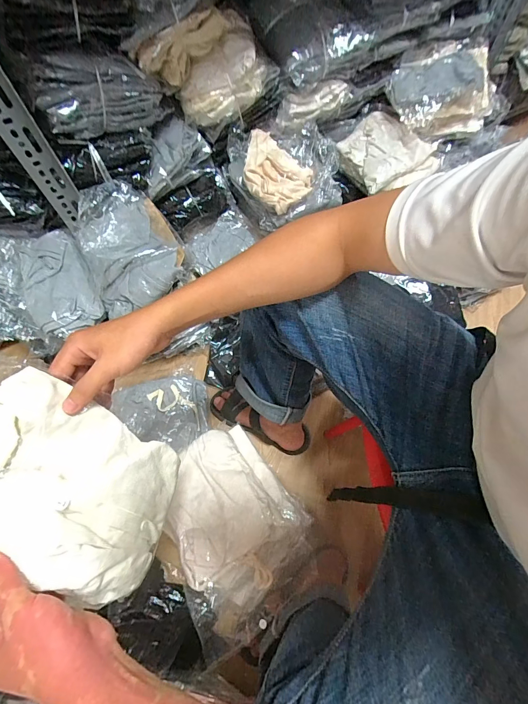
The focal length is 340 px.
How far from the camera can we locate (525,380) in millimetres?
258

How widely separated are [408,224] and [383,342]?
0.172m

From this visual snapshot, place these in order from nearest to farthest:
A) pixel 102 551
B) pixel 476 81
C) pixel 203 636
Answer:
pixel 102 551 < pixel 203 636 < pixel 476 81

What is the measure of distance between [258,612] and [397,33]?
1281mm

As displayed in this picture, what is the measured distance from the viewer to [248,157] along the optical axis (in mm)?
796

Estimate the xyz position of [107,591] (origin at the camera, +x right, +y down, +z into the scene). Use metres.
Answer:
(-0.170, 0.259, 0.365)

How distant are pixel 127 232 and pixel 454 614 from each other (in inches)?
32.26

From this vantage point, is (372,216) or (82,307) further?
(82,307)

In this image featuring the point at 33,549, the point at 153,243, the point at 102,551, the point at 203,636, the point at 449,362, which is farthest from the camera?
the point at 153,243

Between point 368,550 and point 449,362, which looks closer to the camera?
point 449,362

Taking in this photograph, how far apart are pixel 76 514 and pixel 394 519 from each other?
35.5cm

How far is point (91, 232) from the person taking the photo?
0.722 m

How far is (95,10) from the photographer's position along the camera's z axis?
0.557m

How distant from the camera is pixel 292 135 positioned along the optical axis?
831mm

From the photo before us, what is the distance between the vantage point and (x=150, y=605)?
64.6 centimetres

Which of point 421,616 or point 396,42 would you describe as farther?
point 396,42

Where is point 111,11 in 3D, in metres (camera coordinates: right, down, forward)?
(-0.255, -0.570, 0.564)

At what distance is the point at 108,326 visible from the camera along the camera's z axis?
35.5cm

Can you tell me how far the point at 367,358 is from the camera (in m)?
0.444

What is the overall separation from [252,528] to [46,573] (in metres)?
0.365

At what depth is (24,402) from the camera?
32.1 cm

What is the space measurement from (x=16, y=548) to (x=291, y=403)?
1.504 ft

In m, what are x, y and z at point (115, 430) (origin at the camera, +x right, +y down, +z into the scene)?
(-0.171, 0.091, 0.388)
